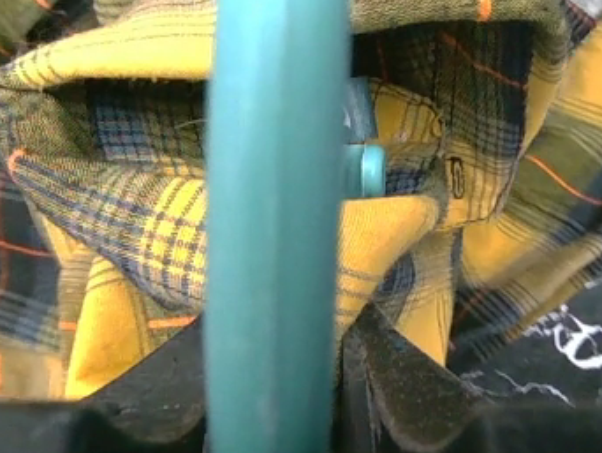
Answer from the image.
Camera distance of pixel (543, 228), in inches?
It's about 14.3 inches away.
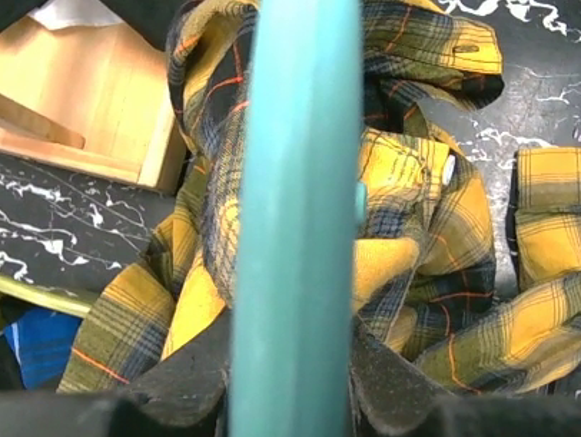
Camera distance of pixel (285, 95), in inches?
It's about 2.4 inches away.
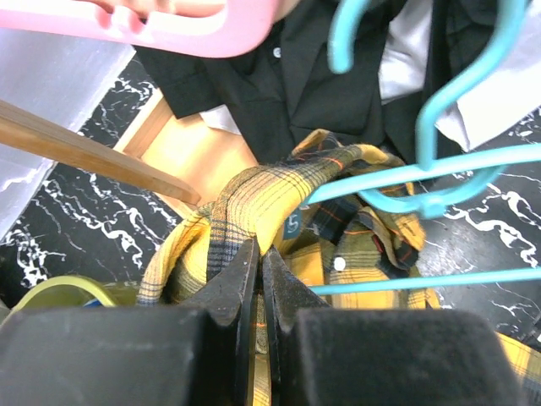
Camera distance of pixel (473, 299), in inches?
It's about 16.1 inches away.
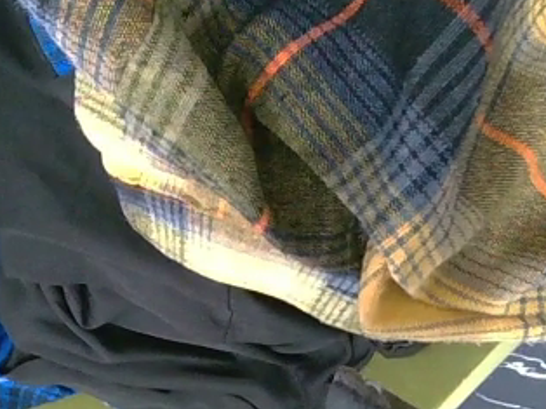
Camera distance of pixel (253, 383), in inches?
It's about 16.0 inches away.
